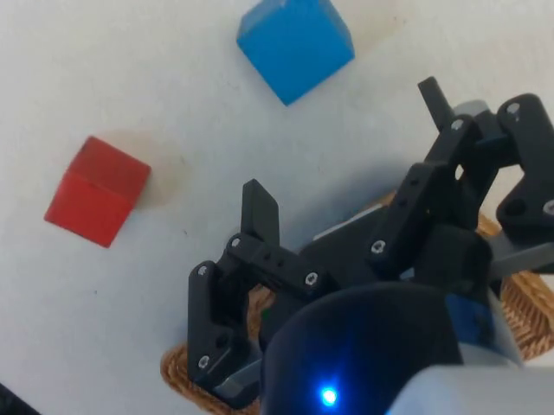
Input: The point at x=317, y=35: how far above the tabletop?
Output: Its height is 2.0 inches.
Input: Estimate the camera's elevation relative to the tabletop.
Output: The camera is at 13.5 inches.
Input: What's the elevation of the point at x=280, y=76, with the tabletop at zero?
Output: Its height is 1.9 inches.
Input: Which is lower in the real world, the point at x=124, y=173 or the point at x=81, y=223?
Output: The point at x=124, y=173 is lower.
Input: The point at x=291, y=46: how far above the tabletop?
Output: It's 2.0 inches up.
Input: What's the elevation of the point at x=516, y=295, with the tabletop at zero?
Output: It's 1.4 inches up.
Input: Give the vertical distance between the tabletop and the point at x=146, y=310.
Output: It's 0.0 inches up.
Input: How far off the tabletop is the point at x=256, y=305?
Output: Its height is 2.3 inches.
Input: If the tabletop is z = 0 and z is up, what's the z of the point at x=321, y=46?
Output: Its height is 2.0 inches.
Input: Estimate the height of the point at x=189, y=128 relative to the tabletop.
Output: It's 0.0 inches up.
